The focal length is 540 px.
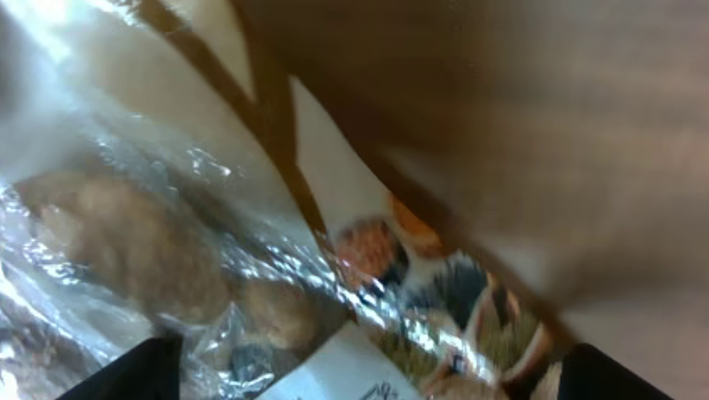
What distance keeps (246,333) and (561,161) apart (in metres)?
0.066

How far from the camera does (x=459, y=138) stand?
0.323 feet

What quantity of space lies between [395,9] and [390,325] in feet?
0.184

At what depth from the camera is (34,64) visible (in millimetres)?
96

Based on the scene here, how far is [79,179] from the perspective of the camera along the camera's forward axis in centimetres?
9.9

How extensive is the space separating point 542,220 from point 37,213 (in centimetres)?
9.4

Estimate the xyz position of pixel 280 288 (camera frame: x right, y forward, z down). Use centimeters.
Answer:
(-1.3, 9.9, 1.6)

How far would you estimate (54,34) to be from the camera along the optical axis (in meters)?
0.094

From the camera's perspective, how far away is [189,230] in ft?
0.326

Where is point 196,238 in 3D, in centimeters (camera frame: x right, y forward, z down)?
(-2.8, 10.0, 0.7)

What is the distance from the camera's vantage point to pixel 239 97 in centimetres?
9.4

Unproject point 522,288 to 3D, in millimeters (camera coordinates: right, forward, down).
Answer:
(34, 108, 18)

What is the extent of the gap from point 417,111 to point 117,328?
0.069 metres

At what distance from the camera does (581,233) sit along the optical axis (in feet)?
0.335

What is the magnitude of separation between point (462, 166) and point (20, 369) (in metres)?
0.095

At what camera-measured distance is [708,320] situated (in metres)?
0.105

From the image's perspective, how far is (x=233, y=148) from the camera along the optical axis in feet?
0.311
